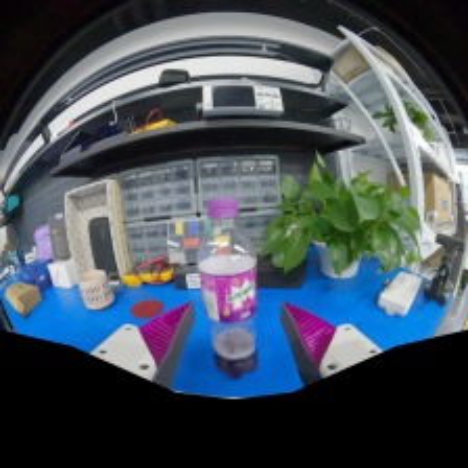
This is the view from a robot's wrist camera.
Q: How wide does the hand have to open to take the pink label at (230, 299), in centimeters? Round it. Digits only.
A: 5
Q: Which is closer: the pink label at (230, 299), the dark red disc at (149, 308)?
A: pink label
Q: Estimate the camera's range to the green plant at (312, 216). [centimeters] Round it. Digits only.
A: 36
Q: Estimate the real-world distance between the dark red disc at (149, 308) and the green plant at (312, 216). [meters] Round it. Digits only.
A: 0.43
